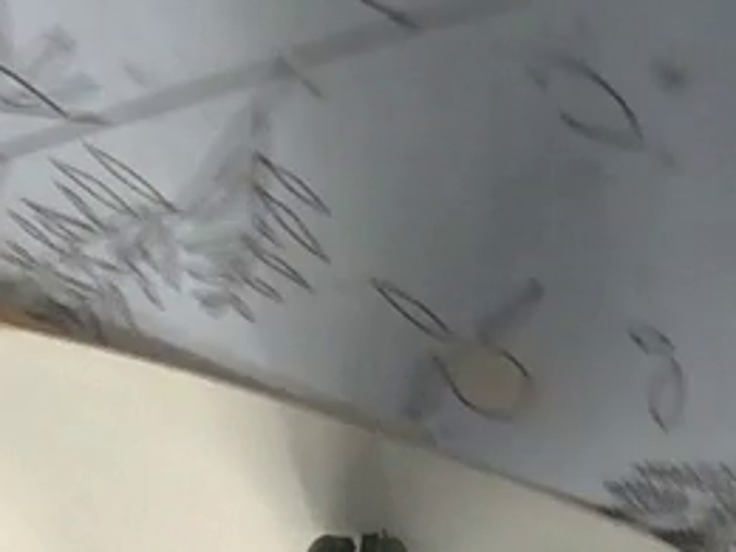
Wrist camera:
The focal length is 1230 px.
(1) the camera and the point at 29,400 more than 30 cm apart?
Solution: No.
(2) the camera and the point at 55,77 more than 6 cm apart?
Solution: Yes.
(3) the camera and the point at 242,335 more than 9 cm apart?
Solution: Yes.
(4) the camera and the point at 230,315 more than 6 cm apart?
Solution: Yes.
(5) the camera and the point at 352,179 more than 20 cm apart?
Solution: No.
